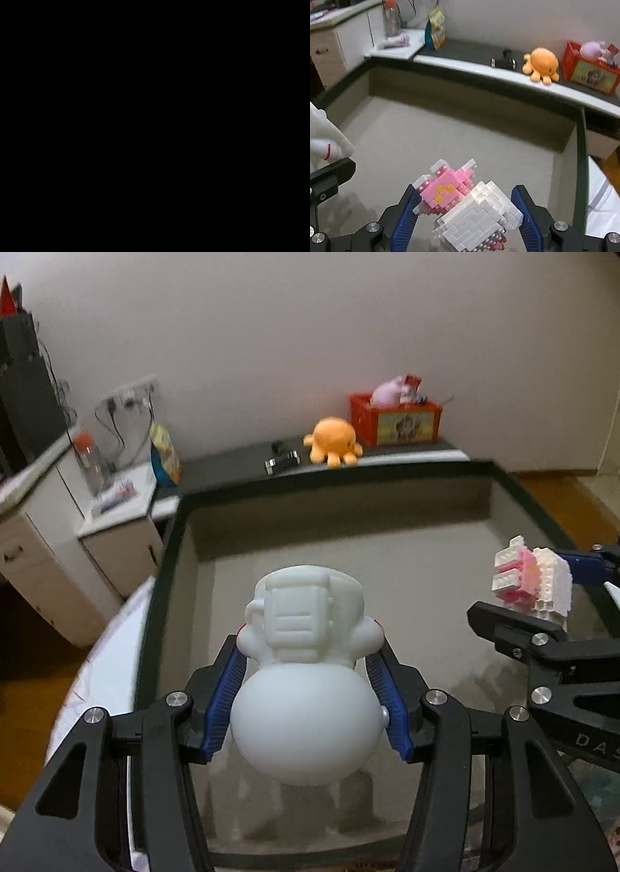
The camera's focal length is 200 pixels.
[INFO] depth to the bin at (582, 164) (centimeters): 14.6
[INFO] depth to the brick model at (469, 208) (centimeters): 8.4
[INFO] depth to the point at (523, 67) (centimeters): 90.9
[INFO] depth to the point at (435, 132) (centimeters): 22.2
